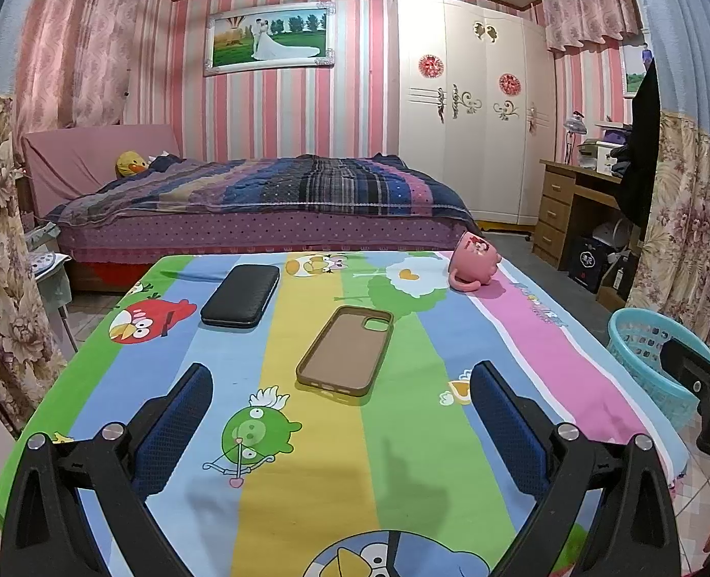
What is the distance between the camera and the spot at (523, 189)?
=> 254.1cm
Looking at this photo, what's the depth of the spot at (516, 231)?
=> 271.4cm
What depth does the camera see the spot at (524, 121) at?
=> 227.3cm
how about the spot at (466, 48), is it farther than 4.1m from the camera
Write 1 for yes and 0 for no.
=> 0
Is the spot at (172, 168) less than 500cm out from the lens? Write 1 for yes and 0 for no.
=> 1
